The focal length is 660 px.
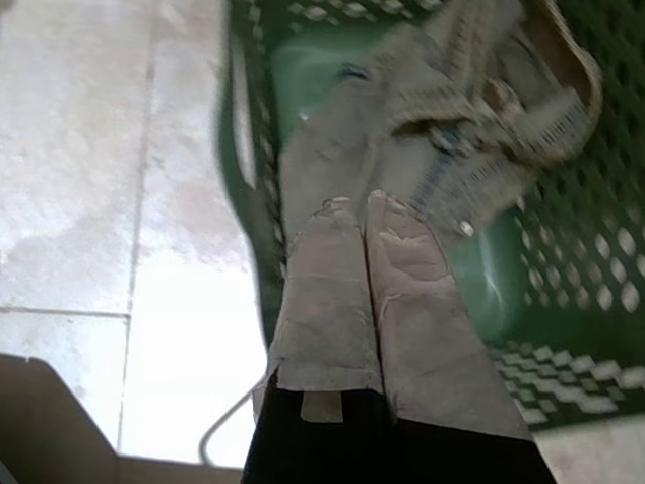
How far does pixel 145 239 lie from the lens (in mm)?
651

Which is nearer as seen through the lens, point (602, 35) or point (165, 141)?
point (602, 35)

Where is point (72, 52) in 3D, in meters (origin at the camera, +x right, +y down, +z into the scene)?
(-0.257, -0.196, 0.668)

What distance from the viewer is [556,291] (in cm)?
56.0

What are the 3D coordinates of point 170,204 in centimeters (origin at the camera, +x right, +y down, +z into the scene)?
(-15.2, -3.8, 65.7)

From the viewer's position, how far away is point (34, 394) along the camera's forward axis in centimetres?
62.1

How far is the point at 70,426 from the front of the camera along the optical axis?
621mm

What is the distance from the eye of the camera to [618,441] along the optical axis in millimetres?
659

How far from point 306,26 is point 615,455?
0.523 metres

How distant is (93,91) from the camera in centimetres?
66.5

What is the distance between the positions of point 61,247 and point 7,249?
0.052 meters

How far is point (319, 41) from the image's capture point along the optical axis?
652 mm

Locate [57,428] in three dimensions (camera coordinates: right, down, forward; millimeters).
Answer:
(-253, 178, 619)

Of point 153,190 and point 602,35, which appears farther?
point 153,190

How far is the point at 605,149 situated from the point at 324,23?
303mm

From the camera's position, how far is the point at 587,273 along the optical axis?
1.665 feet

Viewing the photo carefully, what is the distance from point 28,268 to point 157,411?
0.188 metres

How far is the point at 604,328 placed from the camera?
0.479 meters

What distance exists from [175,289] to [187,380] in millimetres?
90

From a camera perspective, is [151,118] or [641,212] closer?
[641,212]

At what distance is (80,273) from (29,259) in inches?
2.02
